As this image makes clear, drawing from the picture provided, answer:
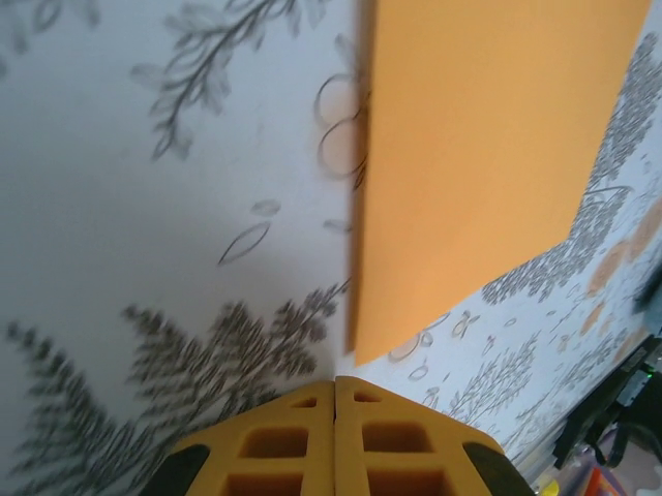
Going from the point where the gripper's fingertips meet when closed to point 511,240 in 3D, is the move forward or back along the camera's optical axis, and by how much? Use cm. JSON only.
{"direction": "forward", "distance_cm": 2.1}

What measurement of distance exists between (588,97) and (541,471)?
338mm

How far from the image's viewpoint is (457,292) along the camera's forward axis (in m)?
0.109

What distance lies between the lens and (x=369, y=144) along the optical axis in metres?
0.068

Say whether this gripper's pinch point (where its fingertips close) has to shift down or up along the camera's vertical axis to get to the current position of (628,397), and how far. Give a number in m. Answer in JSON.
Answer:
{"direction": "down", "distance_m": 0.089}

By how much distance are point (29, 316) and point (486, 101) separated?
0.275 feet

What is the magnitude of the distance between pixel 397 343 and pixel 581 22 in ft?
0.277

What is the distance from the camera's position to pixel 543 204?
0.384 ft

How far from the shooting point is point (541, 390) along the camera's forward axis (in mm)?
218

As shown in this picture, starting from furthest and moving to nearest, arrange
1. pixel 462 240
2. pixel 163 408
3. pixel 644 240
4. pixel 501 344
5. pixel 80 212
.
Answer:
pixel 644 240
pixel 501 344
pixel 462 240
pixel 163 408
pixel 80 212

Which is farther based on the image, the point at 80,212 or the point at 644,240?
the point at 644,240

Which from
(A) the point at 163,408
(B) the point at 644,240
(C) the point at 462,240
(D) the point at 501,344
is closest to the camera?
(A) the point at 163,408

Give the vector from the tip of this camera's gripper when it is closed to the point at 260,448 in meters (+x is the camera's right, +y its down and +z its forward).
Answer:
(-0.014, 0.001, -0.021)

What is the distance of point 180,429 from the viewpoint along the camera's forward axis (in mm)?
71

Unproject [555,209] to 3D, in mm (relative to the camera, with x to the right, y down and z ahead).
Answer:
(70, -12, 124)

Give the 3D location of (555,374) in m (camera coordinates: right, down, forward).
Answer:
(0.126, 0.070, 0.222)

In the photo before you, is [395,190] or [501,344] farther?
[501,344]

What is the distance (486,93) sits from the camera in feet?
0.262

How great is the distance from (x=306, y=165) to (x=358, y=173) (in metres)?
0.011

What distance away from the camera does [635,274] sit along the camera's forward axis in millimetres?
233

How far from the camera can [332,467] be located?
58mm

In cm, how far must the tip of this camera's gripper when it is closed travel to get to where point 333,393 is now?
1.2

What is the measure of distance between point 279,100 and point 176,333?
0.124 ft

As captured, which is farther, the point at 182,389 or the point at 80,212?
the point at 182,389

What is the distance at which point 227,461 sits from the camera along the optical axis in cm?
6.0

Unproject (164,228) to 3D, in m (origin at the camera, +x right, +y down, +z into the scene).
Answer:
(-0.021, -0.003, 0.054)
